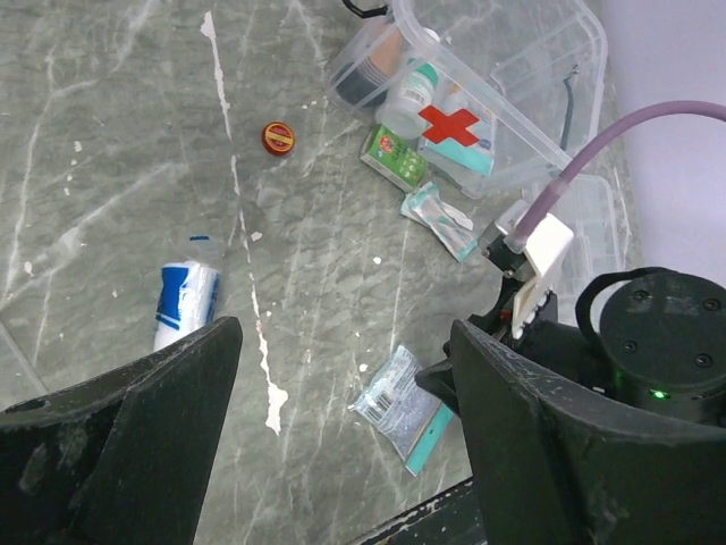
Operator: whats closer to the camera the tube or the white plastic packet near (424, 207)
1. the white plastic packet
2. the tube
Robot: 2
Operator: Is the green packet near (387, 153) more than 2cm wide, edge to edge?
1. No
2. Yes
Robot: 2
Operator: How far from the camera would you say the teal-edged packet near (399, 409) is?
1. 9cm
2. 19cm
3. 39cm
Robot: 3
Operator: What would the green packet near (387, 153) measure tip to tip?
1. 2cm
2. 4cm
3. 1cm
4. 6cm
Robot: 4
